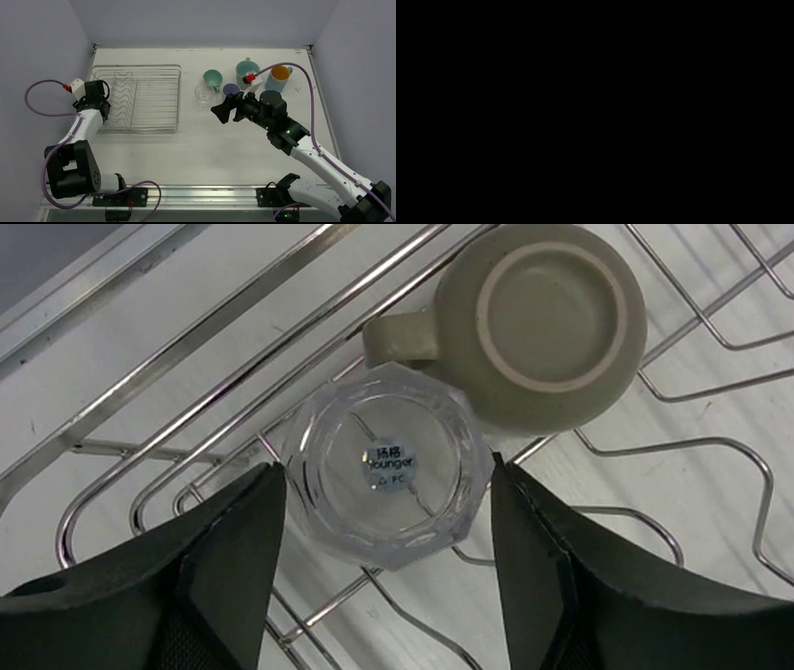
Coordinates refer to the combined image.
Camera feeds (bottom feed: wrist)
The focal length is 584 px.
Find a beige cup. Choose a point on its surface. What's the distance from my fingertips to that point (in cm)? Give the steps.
Where the fingertips would meet: pixel (381, 508), depth: about 14.8 cm
Beige cup: pixel (554, 324), depth: about 15.4 cm
Ahead = object depth - fingertip depth = 15.4 - 14.8 = 0.6 cm
Right of the fingertips: about 4.5 cm
Down from the fingertips: about -4.8 cm
Total distance = sqrt(ahead^2 + right^2 + down^2) = sqrt(0.6^2 + 4.5^2 + (-4.8)^2) = 6.6 cm
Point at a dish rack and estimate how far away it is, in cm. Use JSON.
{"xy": [763, 245], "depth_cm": 23.5}
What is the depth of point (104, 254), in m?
0.24
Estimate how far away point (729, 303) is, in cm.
23.4
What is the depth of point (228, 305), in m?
0.12
